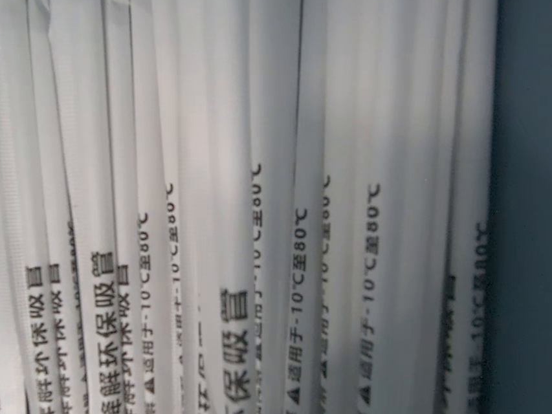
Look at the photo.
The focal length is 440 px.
Input: distance between the spot at pixel (442, 258) and the spot at pixel (398, 350)? Measure in inches. Answer in a sentence.
Output: The spot at pixel (442, 258) and the spot at pixel (398, 350) are 0.8 inches apart.
Input: distance between the spot at pixel (41, 1) and the spot at pixel (277, 337)? Measure in inches. Answer in a sentence.
Output: The spot at pixel (41, 1) and the spot at pixel (277, 337) are 3.9 inches apart.
Input: distance between the spot at pixel (419, 180) and the spot at pixel (46, 17)? Measure in inches. Answer in a sentence.
Output: The spot at pixel (419, 180) and the spot at pixel (46, 17) are 3.9 inches apart.
Input: What's the z-distance of the spot at pixel (398, 350) from the camera? Measure in inches. Answer in a sentence.
Output: The depth at the spot at pixel (398, 350) is 3.8 inches.
Input: Depth reading at the spot at pixel (442, 258)? Measure in inches. Answer in a sentence.
Output: In camera coordinates, the spot at pixel (442, 258) has a depth of 3.8 inches.
Input: Where along the depth axis is the spot at pixel (277, 337), counting from the camera? Measure in inches. Answer in a sentence.
Output: From where the picture was taken, the spot at pixel (277, 337) is about 4.1 inches away.
